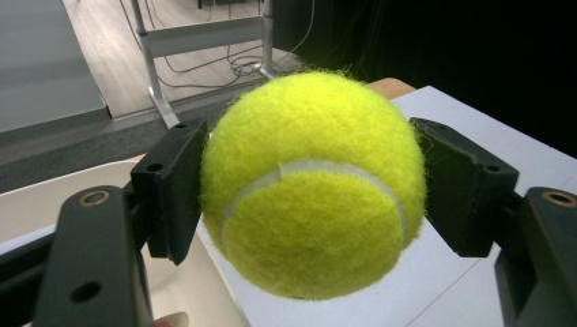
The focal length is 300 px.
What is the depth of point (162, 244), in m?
0.083
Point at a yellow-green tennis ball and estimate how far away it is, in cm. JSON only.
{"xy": [313, 175], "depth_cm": 7.2}
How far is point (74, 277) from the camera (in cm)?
5.2
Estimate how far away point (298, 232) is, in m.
0.074
